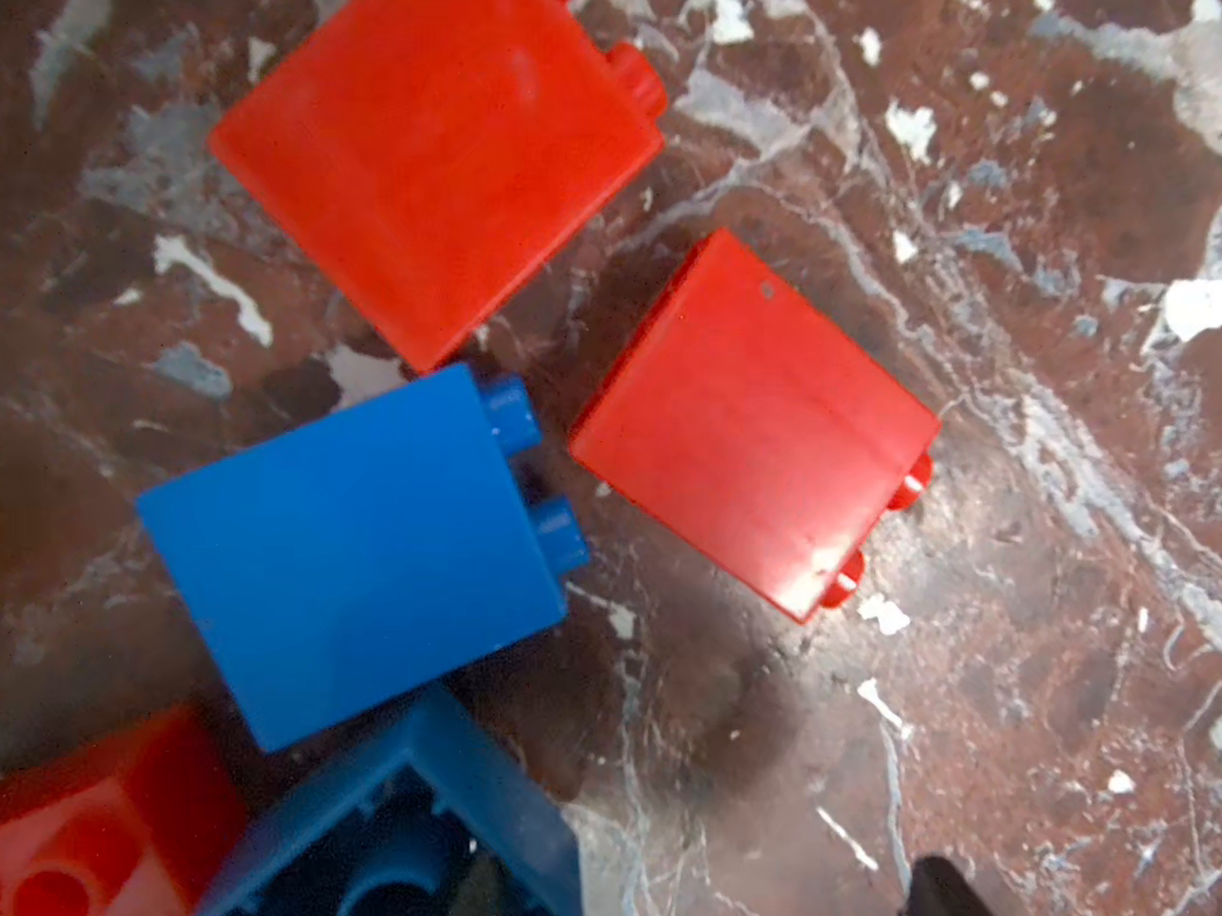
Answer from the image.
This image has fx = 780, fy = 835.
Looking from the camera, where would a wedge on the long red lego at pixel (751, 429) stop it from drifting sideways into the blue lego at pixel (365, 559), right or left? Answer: left
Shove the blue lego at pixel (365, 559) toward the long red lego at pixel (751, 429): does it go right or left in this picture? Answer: right
